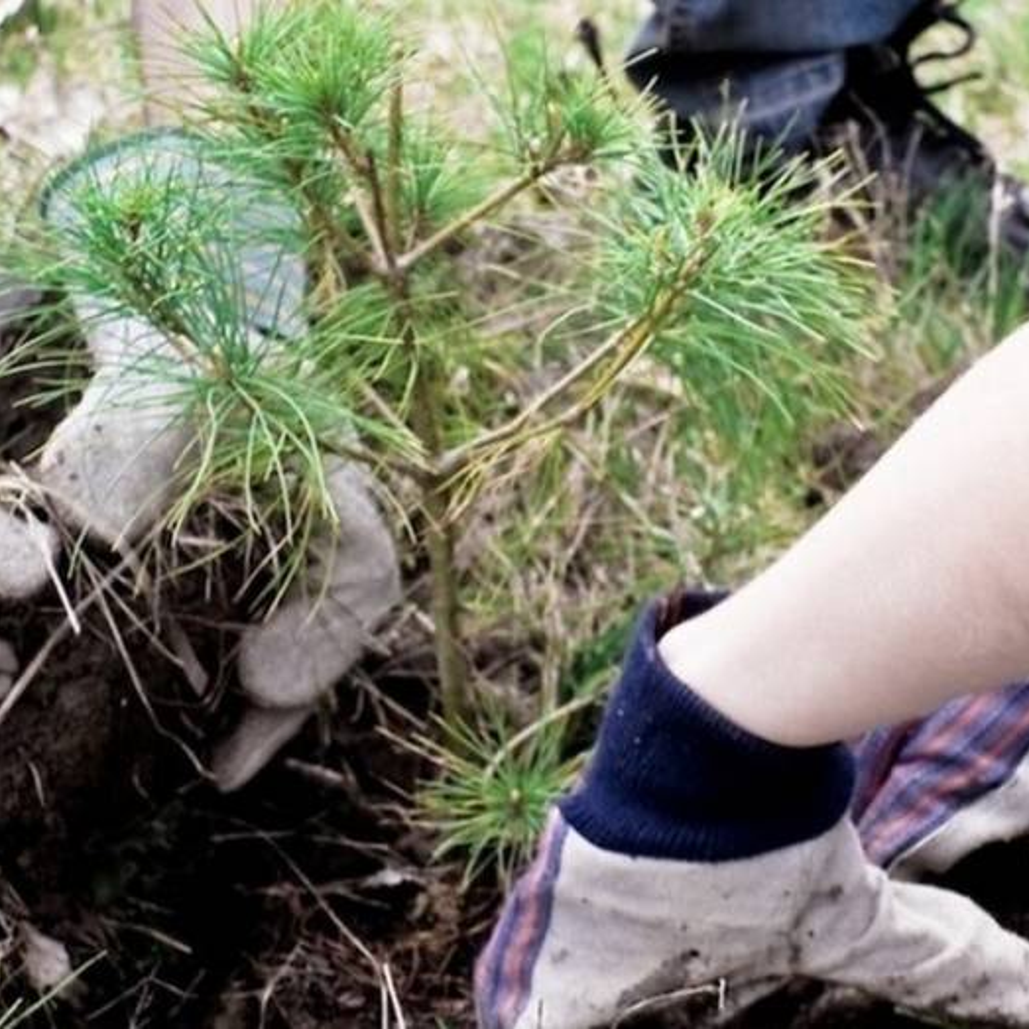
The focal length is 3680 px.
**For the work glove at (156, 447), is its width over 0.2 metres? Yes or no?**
No

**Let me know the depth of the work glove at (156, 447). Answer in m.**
1.32 metres

